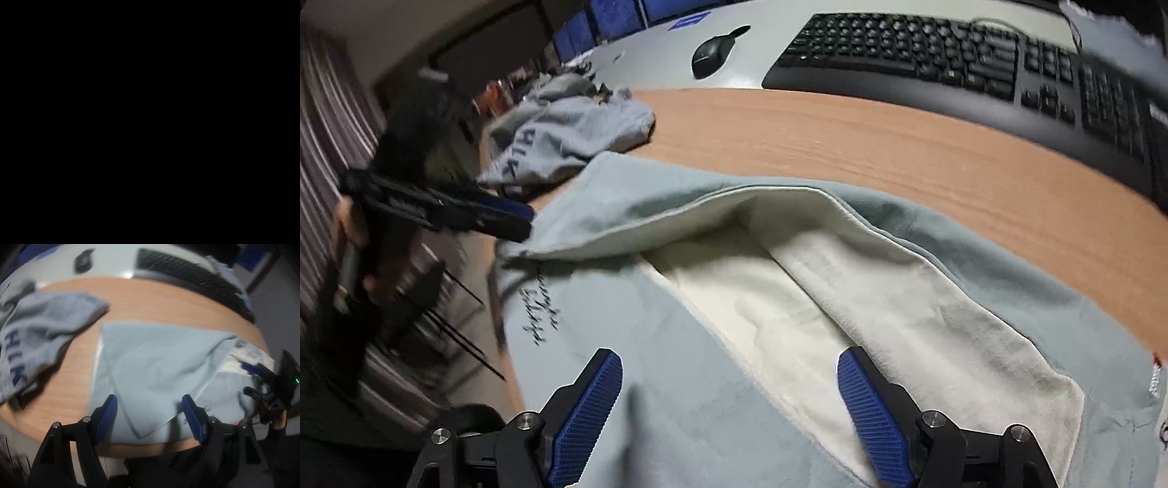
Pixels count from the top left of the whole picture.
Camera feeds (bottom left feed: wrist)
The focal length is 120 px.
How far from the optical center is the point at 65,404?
0.368ft

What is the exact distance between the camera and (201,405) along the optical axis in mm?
149

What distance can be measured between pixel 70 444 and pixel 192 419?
148 mm

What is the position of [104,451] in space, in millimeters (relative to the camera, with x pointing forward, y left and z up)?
(105, 57, -107)

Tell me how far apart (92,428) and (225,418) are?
200 mm

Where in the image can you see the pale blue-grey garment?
[155,364]

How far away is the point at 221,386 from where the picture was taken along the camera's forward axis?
16.9 centimetres

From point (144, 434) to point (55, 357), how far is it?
5.75 inches

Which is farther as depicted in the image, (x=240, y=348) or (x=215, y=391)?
(x=240, y=348)

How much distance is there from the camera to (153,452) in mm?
120

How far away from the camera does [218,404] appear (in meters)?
0.16

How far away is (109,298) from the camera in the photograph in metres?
0.19

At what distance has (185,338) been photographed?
0.18 meters

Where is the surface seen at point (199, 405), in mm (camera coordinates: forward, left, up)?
(148, -72, -57)

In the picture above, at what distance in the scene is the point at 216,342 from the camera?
0.19 meters

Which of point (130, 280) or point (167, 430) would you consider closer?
point (167, 430)

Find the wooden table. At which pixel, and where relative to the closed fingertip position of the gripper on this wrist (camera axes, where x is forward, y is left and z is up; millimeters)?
(168,306), offset (88, -39, 162)

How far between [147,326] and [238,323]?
1.168 ft

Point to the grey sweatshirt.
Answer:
(42, 332)

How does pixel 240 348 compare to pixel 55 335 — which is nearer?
pixel 55 335
